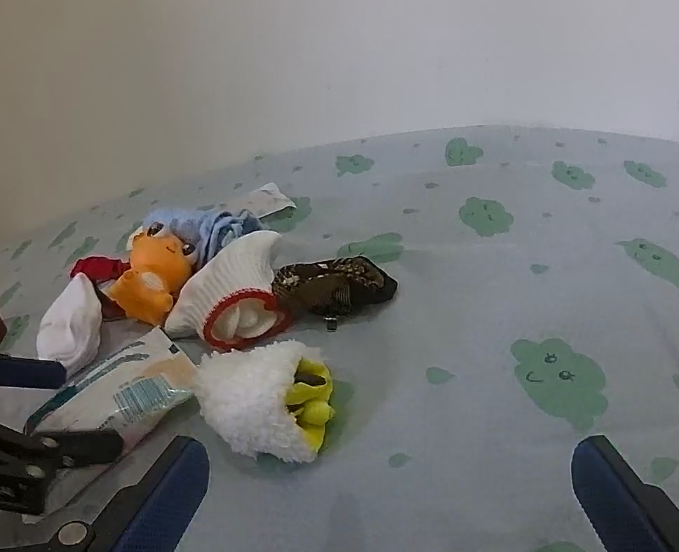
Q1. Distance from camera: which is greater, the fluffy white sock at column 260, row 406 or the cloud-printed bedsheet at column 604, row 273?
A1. The cloud-printed bedsheet.

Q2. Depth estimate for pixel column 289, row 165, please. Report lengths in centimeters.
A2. 52.7 centimeters.

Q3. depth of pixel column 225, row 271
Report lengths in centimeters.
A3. 27.4 centimeters.

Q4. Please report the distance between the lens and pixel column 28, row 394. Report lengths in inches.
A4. 10.4 inches.

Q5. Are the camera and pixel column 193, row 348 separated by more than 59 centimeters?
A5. No.

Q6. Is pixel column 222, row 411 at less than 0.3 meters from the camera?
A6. Yes.

